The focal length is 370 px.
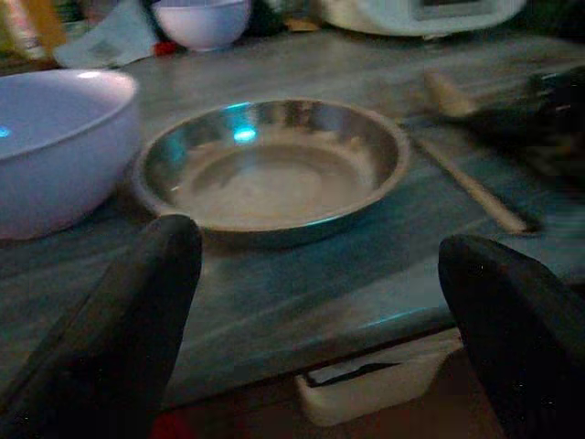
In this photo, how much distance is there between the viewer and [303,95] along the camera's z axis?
35.5 cm

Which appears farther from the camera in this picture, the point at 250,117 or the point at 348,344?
the point at 250,117

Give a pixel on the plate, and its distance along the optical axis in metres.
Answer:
[270,170], 0.238 metres

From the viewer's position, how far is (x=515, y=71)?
0.368 m

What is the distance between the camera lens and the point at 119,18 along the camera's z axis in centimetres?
50.6

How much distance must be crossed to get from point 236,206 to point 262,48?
1.273 feet

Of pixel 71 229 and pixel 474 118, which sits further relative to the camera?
pixel 474 118

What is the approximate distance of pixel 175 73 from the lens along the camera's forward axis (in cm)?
45.3

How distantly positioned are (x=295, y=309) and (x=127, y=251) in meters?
0.090

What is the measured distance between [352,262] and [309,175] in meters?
0.078

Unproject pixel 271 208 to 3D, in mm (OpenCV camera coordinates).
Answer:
(-12, -5, 209)

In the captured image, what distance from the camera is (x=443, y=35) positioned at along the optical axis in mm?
502

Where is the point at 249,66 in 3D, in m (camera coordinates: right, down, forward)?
(-0.055, -0.187, 0.455)

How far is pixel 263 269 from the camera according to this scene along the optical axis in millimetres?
172

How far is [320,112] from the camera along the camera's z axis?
0.841 ft

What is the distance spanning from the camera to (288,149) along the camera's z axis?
0.826 feet

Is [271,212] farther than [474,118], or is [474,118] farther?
[474,118]

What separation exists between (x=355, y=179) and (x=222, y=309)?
111 mm
